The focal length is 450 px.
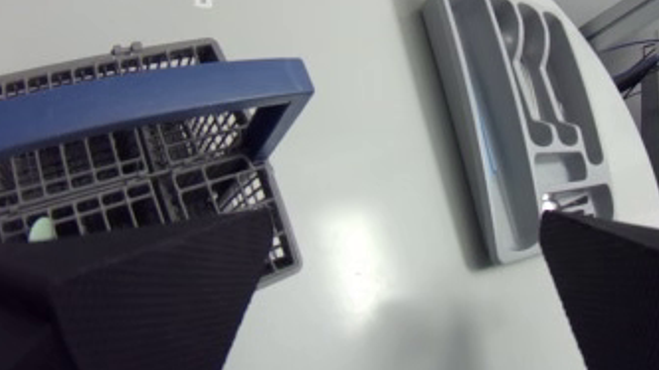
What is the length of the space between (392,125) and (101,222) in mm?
327

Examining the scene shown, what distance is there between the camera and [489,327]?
1.454 ft

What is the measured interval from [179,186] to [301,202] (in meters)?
0.170

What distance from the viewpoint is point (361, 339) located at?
0.379 meters

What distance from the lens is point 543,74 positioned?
0.595 metres

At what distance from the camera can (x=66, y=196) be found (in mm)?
199

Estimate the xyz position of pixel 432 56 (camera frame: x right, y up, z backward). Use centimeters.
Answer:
(12.6, 15.8, -52.7)

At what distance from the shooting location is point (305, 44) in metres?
0.444

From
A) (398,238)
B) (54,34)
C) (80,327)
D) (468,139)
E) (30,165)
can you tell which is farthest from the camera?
(468,139)

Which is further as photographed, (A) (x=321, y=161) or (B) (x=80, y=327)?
(A) (x=321, y=161)

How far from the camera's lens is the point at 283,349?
1.142ft

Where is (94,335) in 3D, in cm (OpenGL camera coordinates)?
(-3.3, -2.1, -5.3)

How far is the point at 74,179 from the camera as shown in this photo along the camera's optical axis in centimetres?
20.9

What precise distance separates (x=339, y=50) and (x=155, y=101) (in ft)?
1.160

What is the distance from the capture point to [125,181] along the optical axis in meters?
0.216

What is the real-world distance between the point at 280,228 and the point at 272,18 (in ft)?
0.882

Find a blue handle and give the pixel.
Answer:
[70,121]

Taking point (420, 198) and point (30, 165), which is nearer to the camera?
point (30, 165)
